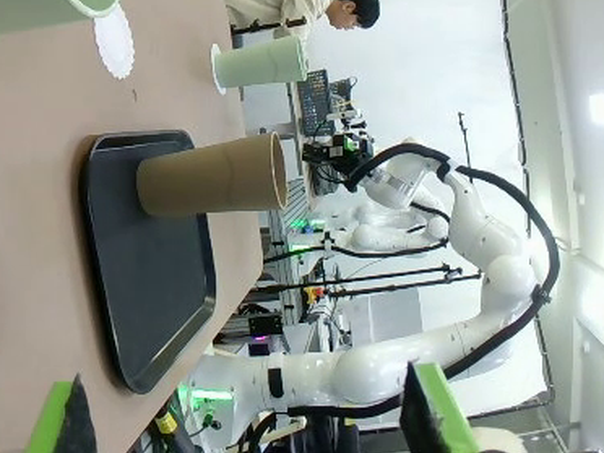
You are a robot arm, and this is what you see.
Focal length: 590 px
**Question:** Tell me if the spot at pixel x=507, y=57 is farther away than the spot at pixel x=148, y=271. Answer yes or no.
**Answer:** Yes

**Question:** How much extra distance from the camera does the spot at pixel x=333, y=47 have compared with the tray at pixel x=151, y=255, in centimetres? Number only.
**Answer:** 286.8

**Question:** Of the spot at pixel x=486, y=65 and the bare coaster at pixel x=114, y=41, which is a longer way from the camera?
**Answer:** spot at pixel x=486, y=65

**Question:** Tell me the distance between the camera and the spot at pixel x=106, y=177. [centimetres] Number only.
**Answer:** 55.5

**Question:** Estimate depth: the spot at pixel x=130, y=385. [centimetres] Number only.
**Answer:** 53.4

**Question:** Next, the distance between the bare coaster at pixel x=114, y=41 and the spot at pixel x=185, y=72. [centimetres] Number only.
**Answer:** 26.6

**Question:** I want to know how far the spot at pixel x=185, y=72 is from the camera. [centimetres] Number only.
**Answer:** 87.1

